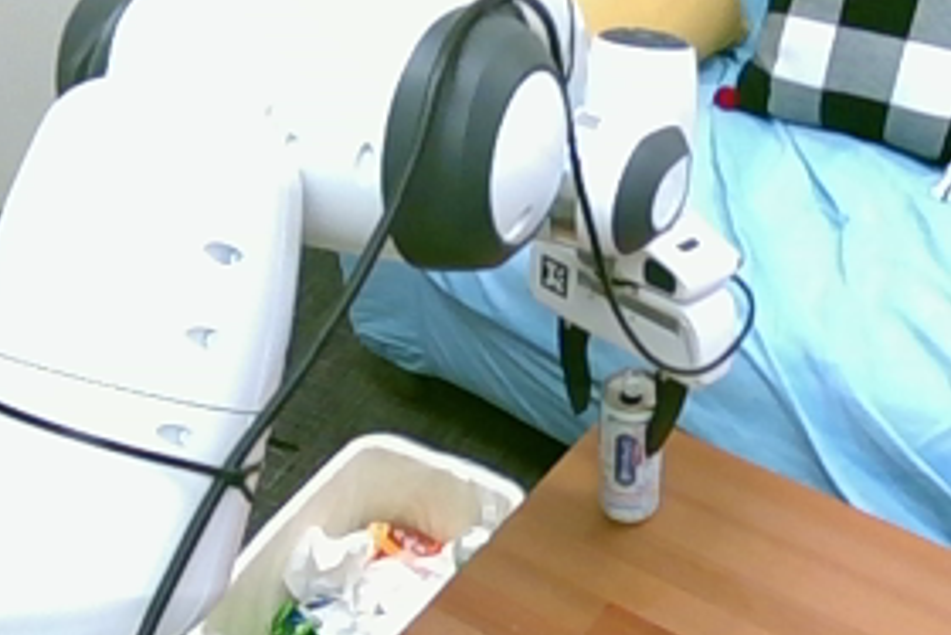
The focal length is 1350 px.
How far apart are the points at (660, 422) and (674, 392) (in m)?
0.03
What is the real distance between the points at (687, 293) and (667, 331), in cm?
5.8
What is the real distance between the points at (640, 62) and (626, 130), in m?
0.06
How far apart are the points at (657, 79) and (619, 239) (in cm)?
11.8
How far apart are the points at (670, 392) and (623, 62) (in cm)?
27.6
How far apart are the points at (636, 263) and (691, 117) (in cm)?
11.4
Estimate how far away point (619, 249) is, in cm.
92.0
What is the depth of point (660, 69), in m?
0.93
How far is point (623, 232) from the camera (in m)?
0.91
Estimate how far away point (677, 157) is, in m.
0.92
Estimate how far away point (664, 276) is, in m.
1.01
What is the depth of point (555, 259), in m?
1.12
